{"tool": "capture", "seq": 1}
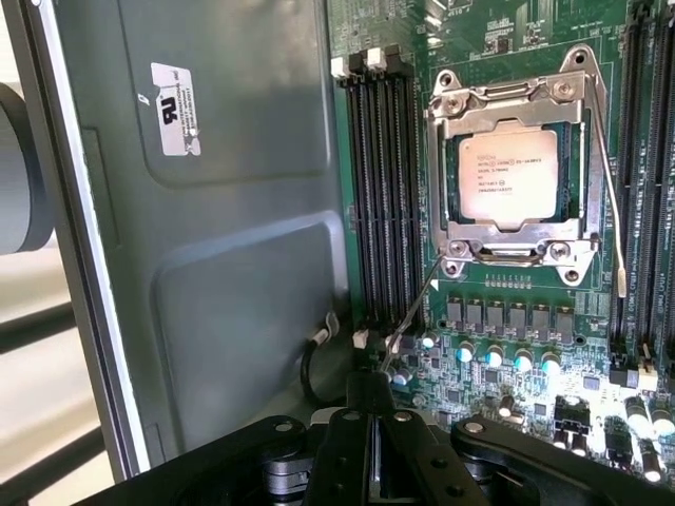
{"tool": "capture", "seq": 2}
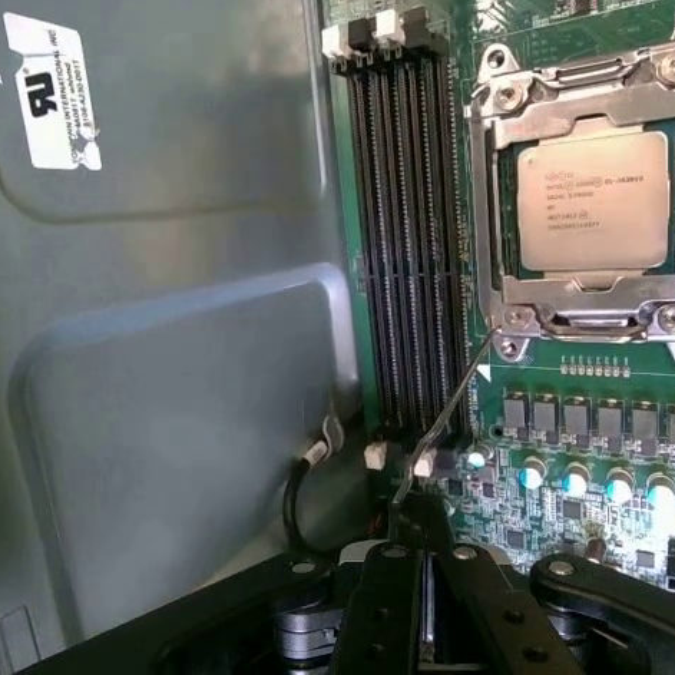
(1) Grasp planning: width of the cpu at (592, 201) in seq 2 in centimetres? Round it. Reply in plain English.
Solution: About 4 centimetres, judging by the image.
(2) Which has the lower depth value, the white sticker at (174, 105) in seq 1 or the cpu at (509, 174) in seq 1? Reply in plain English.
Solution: I'd say the white sticker.
